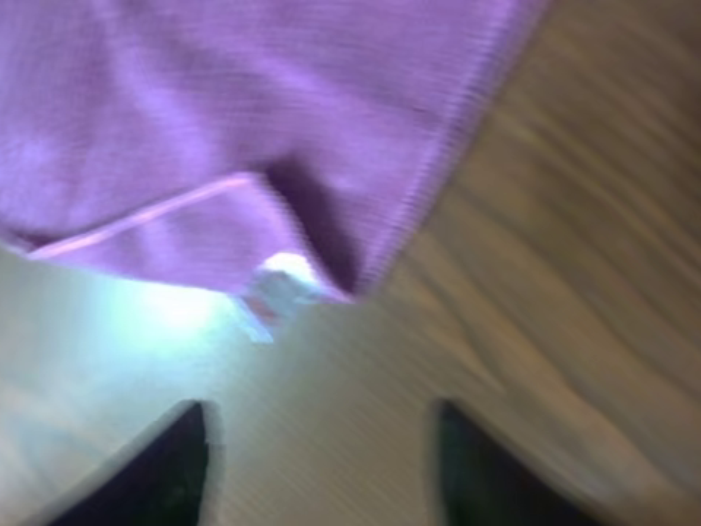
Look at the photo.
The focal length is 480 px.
(1) i need the depth for point <37, 297>
(Unit: cm) Round it.
Solution: 24
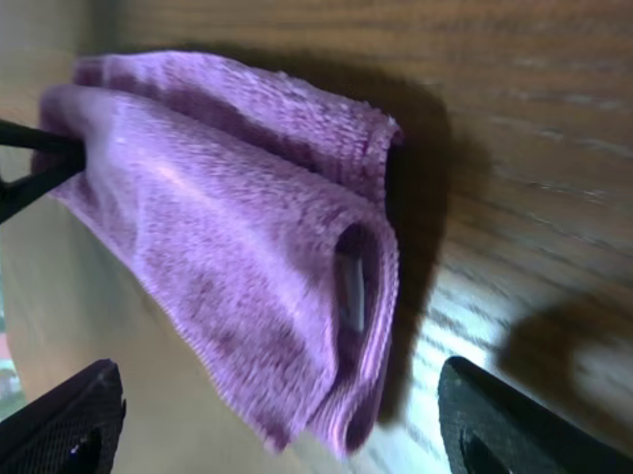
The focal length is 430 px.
(2) i need the depth for point <33, 182>
(Unit: cm) Round it.
Solution: 26
